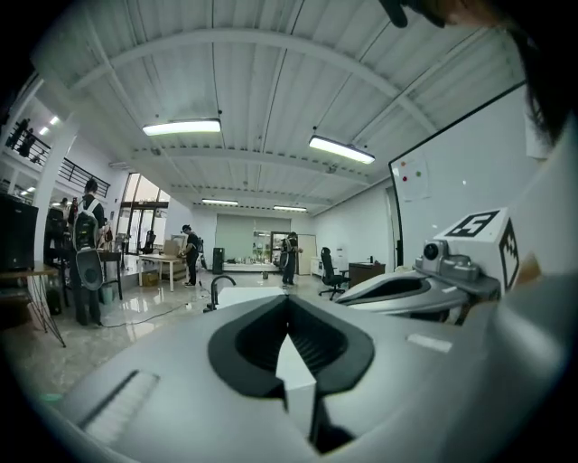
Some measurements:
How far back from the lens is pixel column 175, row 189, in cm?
Its depth is about 331.8 centimetres.
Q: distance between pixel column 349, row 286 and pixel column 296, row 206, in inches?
It comes to 110.8 inches.
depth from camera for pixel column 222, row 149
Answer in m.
It's roughly 2.036 metres from the lens.
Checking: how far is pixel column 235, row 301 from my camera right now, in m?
1.174 metres.
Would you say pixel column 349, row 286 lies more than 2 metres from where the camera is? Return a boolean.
True
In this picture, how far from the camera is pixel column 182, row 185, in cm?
I'd say 331.9 centimetres.
